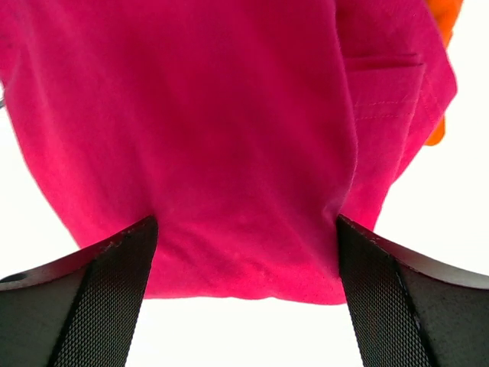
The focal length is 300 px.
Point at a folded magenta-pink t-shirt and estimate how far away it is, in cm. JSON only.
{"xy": [229, 138], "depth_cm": 12.7}
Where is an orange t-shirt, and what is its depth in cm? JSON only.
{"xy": [447, 15], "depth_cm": 15.4}
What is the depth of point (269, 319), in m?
0.304
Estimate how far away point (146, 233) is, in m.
0.132
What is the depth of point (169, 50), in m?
0.116
